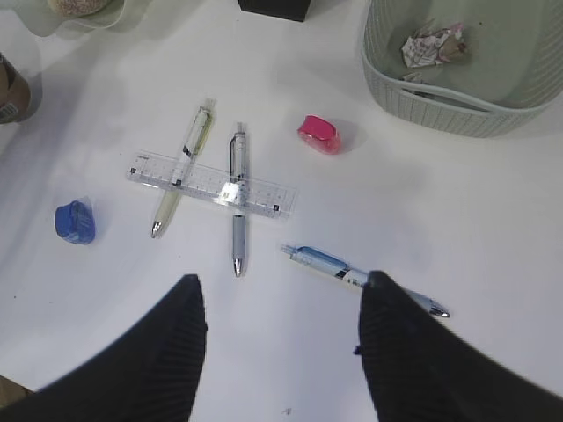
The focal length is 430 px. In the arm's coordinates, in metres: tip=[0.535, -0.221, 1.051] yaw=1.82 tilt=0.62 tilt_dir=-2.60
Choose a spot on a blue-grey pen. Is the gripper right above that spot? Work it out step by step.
Blue-grey pen: pixel (305, 255)
Going straight down, the gripper lands at: (332, 270)
Error right in the image ≈ -0.023 m
Error up in the image ≈ 0.013 m
Image right, in the arm's axes = (cos(yaw), sin(yaw)) = (cos(1.82), sin(1.82)) = (-0.247, 0.969)
Image up, in the arm's axes = (-sin(yaw), cos(yaw)) = (-0.969, -0.247)
Move = error right × image right + error up × image up = -0.023 × (-0.247, 0.969) + 0.013 × (-0.969, -0.247) = (-0.007, -0.025) m
Target = tip + move = (0.535, -0.221) + (-0.007, -0.025) = (0.528, -0.246) m
Length of the move = √((-0.007)² + (-0.025)²) = 0.026 m
Lined up (within 0.02 m)? 0.026 ≥ 0.02, so no
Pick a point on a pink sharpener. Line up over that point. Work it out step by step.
Pink sharpener: pixel (318, 132)
Going straight down, the gripper lands at: (332, 270)
Error right in the image ≈ -0.009 m
Error up in the image ≈ 0.119 m
Image right, in the arm's axes = (cos(yaw), sin(yaw)) = (cos(1.82), sin(1.82)) = (-0.247, 0.969)
Image up, in the arm's axes = (-sin(yaw), cos(yaw)) = (-0.969, -0.247)
Move = error right × image right + error up × image up = -0.009 × (-0.247, 0.969) + 0.119 × (-0.969, -0.247) = (-0.113, -0.038) m
Target = tip + move = (0.535, -0.221) + (-0.113, -0.038) = (0.422, -0.259) m
Length of the move = √((-0.113)² + (-0.038)²) = 0.119 m
Lined up to begin with (within 0.02 m)? 0.119 ≥ 0.02, so no
